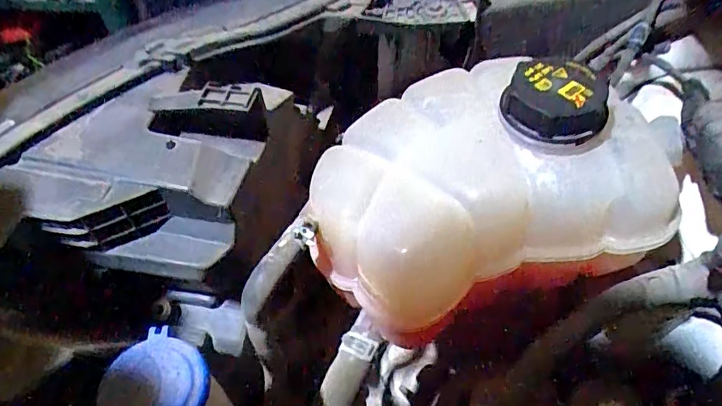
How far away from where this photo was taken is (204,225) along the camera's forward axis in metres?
0.306

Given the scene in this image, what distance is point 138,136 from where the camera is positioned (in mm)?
310

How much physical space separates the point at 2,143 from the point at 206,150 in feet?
0.385

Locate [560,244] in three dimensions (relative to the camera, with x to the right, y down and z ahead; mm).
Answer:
(123, 26, 319)

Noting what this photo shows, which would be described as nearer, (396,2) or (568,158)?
(568,158)

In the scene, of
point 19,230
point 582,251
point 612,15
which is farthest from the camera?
point 612,15

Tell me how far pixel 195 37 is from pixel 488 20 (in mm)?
231

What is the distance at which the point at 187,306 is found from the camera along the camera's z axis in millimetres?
361

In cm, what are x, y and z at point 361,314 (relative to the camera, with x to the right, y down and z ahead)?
(0.1, 8.2, 38.2)

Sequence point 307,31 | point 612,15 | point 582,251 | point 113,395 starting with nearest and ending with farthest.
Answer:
point 113,395
point 582,251
point 307,31
point 612,15

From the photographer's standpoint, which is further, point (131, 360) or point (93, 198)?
point (93, 198)

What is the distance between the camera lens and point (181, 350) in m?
0.264

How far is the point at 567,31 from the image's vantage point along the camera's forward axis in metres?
0.455

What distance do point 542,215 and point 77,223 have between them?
0.269 m

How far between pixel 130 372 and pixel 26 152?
0.487ft

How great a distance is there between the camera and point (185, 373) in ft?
0.834

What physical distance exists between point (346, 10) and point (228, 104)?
0.589 feet

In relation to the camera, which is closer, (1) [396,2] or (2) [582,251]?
(2) [582,251]

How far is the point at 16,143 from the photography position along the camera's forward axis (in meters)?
0.307

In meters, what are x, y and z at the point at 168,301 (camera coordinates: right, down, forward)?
(-0.132, 0.068, 0.355)

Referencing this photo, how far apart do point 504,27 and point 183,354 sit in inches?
13.73

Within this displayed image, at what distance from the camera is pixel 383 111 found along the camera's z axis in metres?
0.369

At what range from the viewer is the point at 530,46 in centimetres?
45.5
